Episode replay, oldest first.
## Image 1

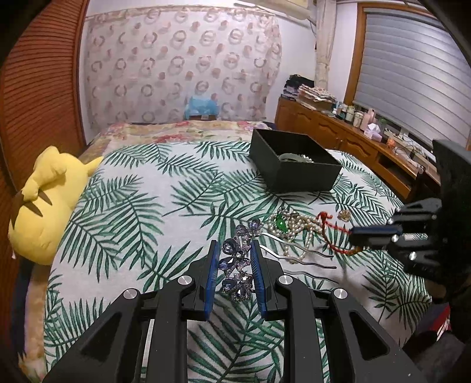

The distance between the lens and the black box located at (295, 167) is 246 millimeters.
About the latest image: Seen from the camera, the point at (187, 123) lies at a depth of 1302 millimeters.
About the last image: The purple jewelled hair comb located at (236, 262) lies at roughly 116 millimeters from the camera.
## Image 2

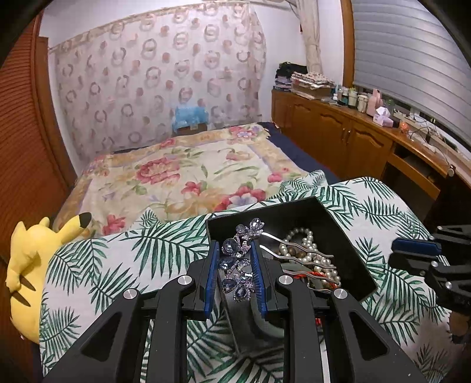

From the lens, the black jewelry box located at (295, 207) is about 191 millimeters away.
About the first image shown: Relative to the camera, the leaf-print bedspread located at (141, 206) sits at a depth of 216 millimeters.
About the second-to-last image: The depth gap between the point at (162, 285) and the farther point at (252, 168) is 174 millimeters.
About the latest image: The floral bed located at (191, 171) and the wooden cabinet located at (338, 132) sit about 1133 millimeters from each other.
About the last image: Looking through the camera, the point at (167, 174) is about 881 millimeters away.
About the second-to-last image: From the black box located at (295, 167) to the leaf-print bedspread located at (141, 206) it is 217 millimeters.
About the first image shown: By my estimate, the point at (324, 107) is 1528 millimeters from the camera.
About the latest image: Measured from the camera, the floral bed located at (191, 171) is 896 millimeters away.
